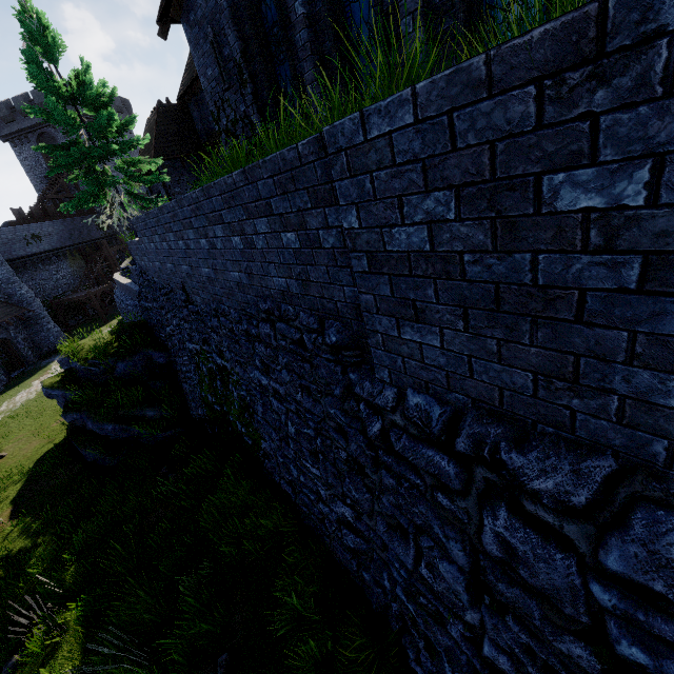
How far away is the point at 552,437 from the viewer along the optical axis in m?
2.15

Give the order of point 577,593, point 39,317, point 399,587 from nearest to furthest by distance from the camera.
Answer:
point 577,593 < point 399,587 < point 39,317

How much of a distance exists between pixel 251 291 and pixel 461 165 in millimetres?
4004

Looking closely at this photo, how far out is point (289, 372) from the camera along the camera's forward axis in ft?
16.4

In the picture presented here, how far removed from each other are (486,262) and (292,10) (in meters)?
8.93

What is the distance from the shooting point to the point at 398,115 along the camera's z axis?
201 cm

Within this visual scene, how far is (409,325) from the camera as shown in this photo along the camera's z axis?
8.98 feet

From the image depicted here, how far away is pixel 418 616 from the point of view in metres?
3.81

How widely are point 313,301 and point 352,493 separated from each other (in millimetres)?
2555

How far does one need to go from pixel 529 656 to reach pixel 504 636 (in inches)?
7.4

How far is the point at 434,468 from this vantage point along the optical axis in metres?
2.90

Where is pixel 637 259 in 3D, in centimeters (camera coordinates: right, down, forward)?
(130, -33, 146)

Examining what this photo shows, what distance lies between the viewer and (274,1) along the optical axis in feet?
25.9

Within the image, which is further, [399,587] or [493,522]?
[399,587]

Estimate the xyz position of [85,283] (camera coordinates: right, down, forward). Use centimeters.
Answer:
(-2811, -595, 3772)

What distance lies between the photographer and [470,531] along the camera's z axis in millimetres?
2758

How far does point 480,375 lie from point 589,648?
1856 millimetres

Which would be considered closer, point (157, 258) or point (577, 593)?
point (577, 593)

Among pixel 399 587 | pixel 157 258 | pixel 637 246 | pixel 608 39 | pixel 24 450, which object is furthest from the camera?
pixel 24 450

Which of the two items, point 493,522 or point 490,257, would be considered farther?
point 493,522

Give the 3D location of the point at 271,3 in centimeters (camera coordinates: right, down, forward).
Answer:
(-165, -834, 843)

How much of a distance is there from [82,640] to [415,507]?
7.27 m

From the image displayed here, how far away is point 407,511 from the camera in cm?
351
